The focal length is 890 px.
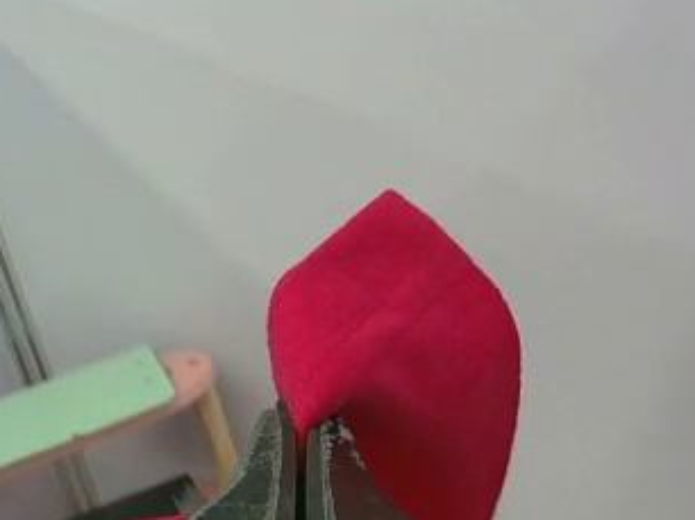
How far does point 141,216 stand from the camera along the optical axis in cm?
100.5

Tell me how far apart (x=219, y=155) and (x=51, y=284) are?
0.320 meters

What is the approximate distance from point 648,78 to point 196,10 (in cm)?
43.8

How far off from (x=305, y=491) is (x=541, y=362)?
2.532ft

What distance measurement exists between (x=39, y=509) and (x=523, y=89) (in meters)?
0.777

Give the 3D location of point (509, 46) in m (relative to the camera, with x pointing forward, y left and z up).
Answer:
(0.779, -0.139, 0.183)

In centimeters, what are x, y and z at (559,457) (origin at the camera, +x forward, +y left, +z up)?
(87.5, -20.9, -19.6)

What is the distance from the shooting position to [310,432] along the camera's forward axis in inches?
5.25

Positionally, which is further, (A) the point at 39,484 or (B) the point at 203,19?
(A) the point at 39,484

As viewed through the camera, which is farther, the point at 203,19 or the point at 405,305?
the point at 203,19

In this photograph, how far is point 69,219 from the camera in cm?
105.3

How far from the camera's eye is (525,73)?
77.9 cm

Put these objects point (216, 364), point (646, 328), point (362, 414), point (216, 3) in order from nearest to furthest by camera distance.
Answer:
point (362, 414)
point (646, 328)
point (216, 3)
point (216, 364)

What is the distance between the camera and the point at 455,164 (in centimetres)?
83.1

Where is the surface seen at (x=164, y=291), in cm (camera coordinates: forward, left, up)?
(102.7, 21.3, -3.8)

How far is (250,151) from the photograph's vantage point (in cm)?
92.0

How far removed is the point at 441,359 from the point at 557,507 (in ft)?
2.624

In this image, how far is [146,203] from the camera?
99.8 cm

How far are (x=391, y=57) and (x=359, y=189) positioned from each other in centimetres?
13.1

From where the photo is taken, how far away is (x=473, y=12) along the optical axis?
78.4 centimetres

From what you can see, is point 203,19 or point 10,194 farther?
point 10,194

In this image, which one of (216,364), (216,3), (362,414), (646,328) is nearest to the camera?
(362,414)

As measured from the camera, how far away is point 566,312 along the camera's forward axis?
2.711 feet
